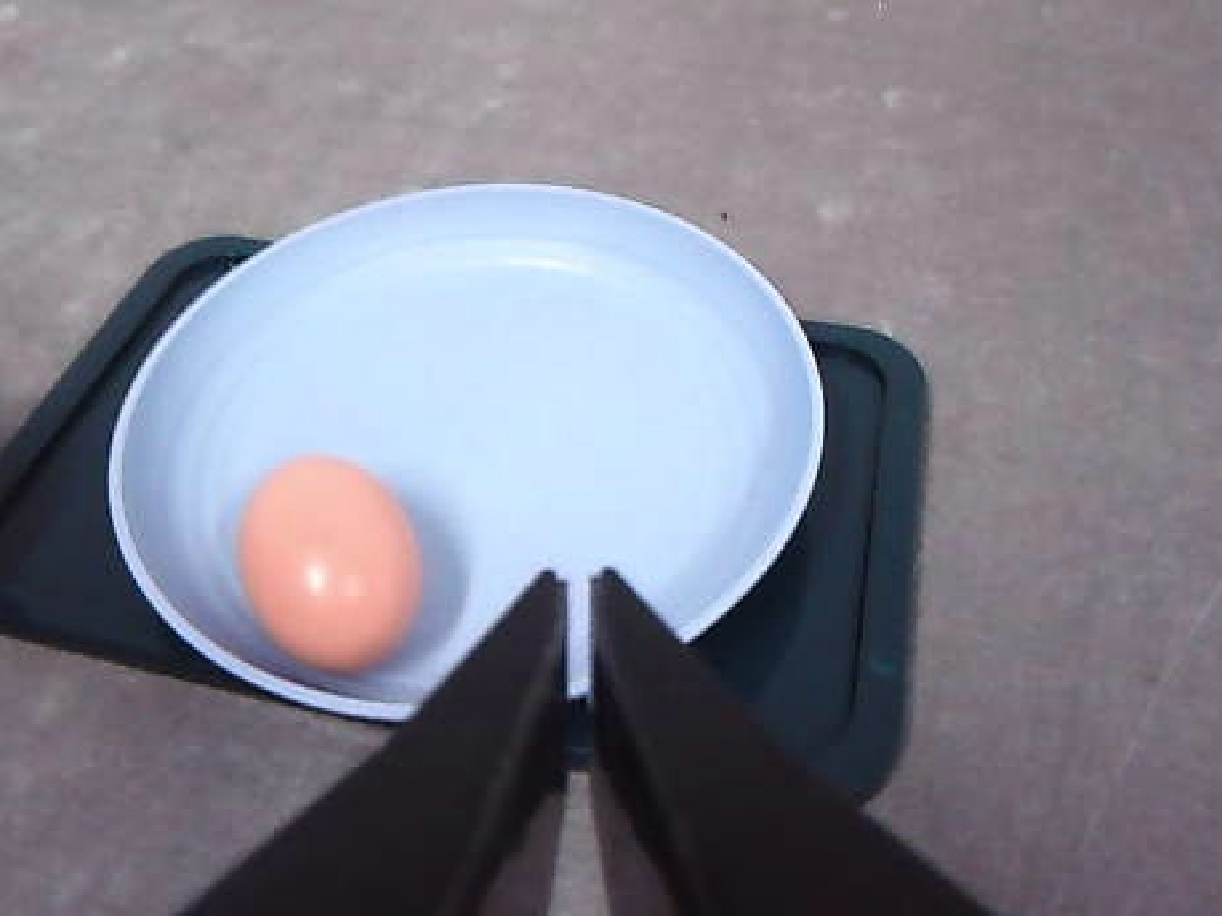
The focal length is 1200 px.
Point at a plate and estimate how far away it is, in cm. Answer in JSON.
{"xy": [579, 384], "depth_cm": 37.5}
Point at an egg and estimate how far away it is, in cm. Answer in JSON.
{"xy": [328, 557], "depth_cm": 28.9}
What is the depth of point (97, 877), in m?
0.278
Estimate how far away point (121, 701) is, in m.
0.312
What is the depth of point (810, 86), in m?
0.516
